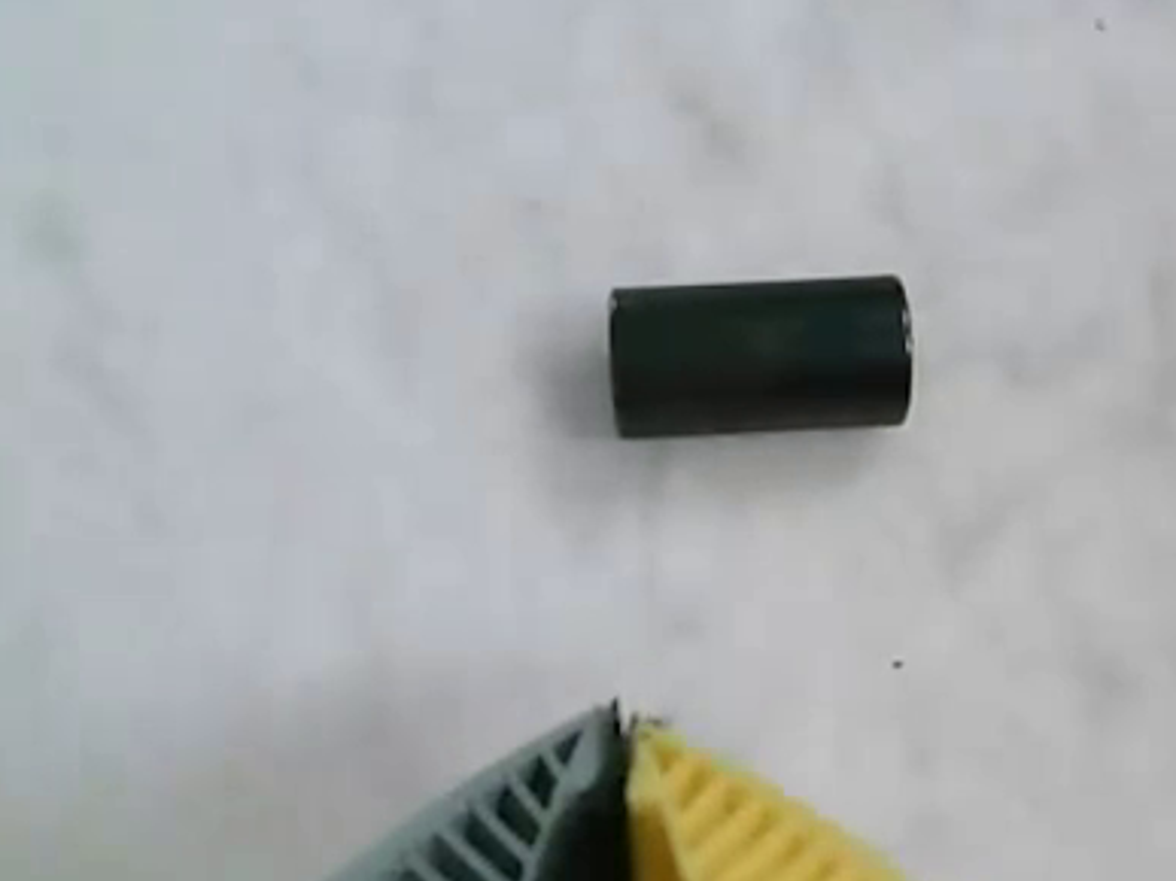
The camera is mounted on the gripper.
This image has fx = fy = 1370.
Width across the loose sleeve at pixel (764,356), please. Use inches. Roughly 0.7in.
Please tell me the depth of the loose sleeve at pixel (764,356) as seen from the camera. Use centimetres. Roughly 15.2cm.
